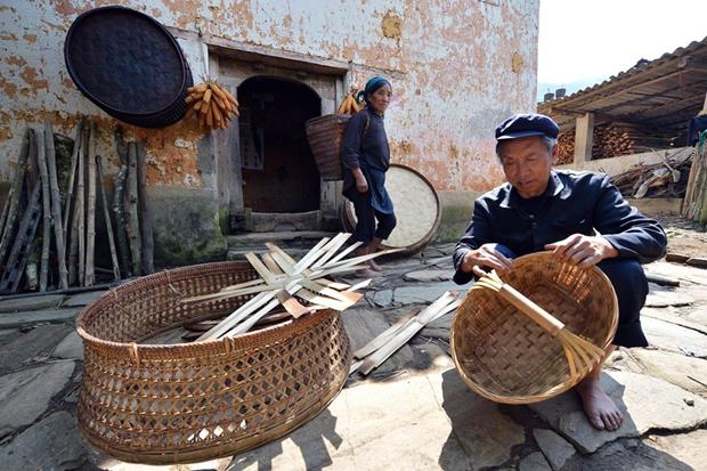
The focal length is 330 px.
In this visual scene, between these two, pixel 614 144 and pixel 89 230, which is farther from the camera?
pixel 614 144

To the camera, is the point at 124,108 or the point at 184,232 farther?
the point at 184,232

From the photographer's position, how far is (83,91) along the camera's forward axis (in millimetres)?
2617

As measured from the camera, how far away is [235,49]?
3.55 m

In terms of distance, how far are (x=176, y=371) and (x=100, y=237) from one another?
2862mm

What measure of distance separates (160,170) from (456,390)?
337 cm

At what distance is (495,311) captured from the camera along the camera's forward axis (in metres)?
1.49

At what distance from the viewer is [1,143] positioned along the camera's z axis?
9.52 feet

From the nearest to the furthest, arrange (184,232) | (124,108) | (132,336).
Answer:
(132,336) < (124,108) < (184,232)

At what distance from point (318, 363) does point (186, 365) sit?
0.49m

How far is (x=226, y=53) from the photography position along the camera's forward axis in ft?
11.9

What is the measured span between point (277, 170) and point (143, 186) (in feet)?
15.4

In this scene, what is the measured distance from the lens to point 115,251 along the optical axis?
305 centimetres

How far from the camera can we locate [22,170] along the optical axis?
9.37 ft

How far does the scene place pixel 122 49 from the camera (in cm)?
283

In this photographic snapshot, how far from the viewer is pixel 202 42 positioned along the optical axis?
340 centimetres

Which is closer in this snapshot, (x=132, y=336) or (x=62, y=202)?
(x=132, y=336)

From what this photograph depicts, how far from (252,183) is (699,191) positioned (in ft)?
29.1

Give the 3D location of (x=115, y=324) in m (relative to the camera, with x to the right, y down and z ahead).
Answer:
(-1.26, 0.47, 1.73)

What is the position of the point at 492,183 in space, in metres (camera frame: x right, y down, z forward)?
(2.22, -0.84, 5.24)

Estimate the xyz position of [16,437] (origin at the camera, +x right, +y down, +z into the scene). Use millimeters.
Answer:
(-1230, 737, 1193)

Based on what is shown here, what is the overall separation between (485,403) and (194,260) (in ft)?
10.3

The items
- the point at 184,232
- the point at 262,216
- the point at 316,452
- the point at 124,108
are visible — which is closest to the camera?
the point at 316,452
